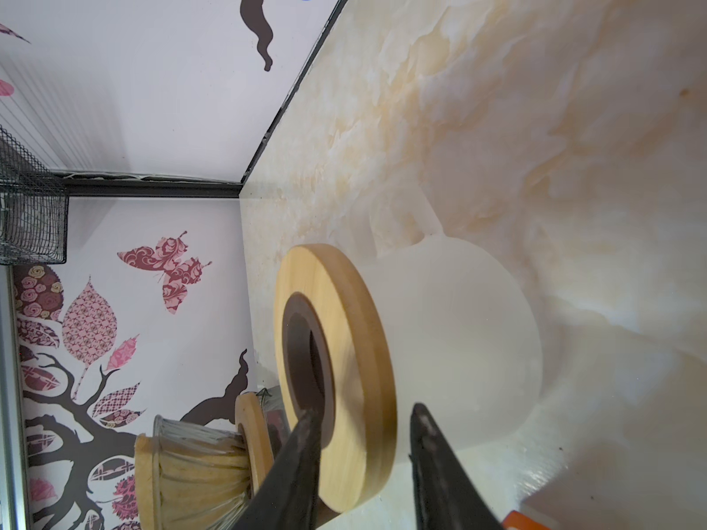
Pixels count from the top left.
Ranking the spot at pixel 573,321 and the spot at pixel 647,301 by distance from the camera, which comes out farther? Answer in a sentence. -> That's the spot at pixel 573,321.
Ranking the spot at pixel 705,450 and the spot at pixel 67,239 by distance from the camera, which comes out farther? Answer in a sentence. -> That's the spot at pixel 67,239.
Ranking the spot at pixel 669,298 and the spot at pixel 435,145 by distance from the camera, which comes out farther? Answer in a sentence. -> That's the spot at pixel 435,145.
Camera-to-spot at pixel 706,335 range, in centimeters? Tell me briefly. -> Around 9 cm.
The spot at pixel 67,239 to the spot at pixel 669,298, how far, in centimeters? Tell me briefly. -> Estimated: 91 cm.
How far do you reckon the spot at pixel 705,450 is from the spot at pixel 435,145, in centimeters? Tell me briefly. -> Approximately 17 cm.
